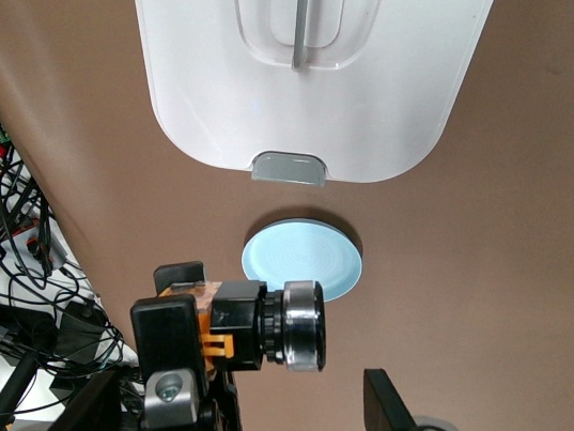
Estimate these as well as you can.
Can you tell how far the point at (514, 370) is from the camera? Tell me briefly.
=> About 32.8 inches from the camera.
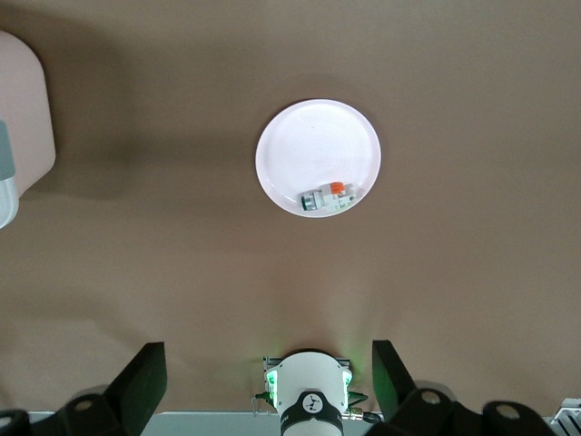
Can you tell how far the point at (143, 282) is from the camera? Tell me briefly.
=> About 25.7 inches from the camera.
